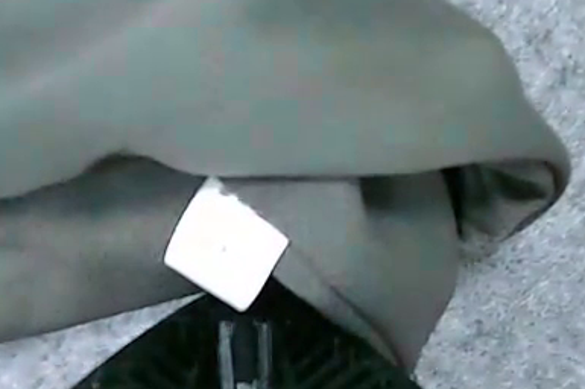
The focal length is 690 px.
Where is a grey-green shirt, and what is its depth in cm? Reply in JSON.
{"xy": [116, 61], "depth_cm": 12.1}
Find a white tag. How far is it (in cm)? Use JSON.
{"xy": [224, 242], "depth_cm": 13.6}
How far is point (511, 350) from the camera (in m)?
0.141
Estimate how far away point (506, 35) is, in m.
0.136
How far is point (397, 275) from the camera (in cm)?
14.0
